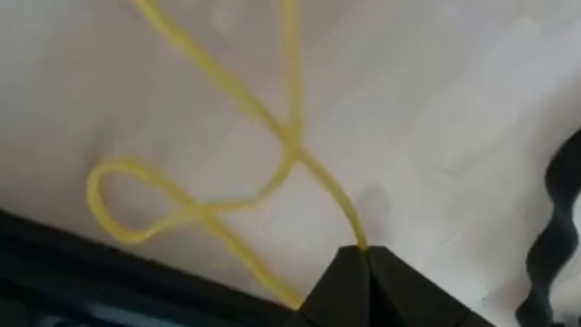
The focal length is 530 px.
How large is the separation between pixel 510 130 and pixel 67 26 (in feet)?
0.43

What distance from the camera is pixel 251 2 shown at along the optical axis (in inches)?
4.77

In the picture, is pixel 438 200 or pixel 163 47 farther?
pixel 438 200

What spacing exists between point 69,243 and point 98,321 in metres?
0.03

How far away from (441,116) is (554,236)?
92 millimetres

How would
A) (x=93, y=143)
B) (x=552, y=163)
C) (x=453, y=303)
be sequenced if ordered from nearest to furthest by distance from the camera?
1. (x=453, y=303)
2. (x=93, y=143)
3. (x=552, y=163)

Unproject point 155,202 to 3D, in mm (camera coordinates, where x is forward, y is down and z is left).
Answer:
(167, 12, 42)

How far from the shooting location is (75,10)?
117mm

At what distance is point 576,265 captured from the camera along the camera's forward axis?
238 mm

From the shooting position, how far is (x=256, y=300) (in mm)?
217

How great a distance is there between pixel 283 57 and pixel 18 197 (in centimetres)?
8.9

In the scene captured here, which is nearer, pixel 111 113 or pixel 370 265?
pixel 370 265

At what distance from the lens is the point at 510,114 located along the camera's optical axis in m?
0.16

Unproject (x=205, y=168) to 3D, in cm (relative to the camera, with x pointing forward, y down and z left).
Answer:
(15.9, 0.2, 2.5)

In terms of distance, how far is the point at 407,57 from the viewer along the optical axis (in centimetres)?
13.9

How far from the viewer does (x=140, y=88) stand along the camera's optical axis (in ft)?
0.44

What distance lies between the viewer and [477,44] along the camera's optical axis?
139 mm
